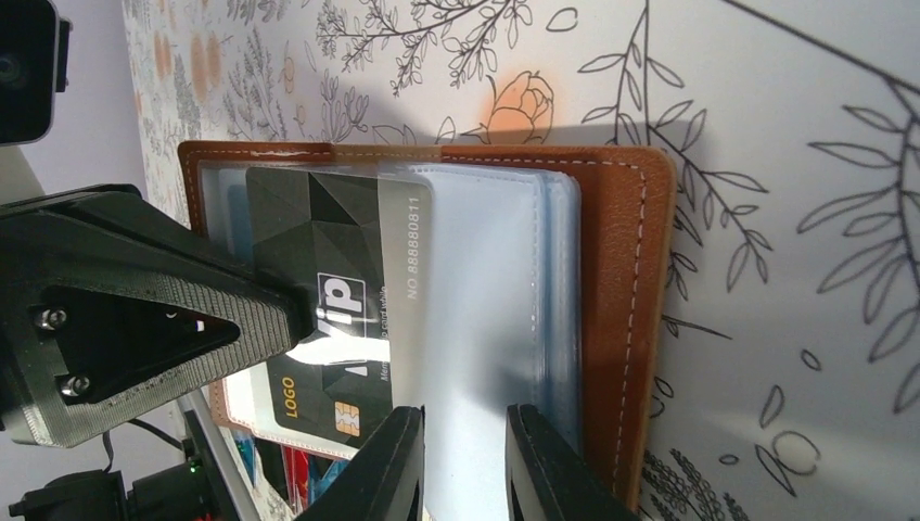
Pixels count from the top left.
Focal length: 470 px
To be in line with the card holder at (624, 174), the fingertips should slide 25 mm right.
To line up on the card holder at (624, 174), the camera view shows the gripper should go up.
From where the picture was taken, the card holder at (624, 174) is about 76 mm away.
